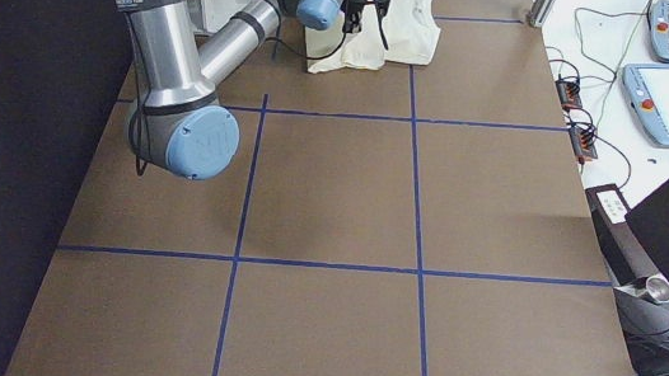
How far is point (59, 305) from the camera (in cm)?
96.1
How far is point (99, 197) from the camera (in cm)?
109.9
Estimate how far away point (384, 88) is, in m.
1.30
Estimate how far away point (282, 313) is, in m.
0.95
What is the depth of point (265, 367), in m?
0.90
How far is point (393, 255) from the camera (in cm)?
102.7
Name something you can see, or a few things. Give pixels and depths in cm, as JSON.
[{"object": "orange black connector block", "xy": [569, 92], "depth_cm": 137.5}]
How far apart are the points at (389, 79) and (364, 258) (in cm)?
52.0
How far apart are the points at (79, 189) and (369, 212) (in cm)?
69.6
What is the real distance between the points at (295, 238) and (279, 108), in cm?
36.7
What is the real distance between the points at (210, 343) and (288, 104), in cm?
60.5
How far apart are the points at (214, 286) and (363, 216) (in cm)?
35.7
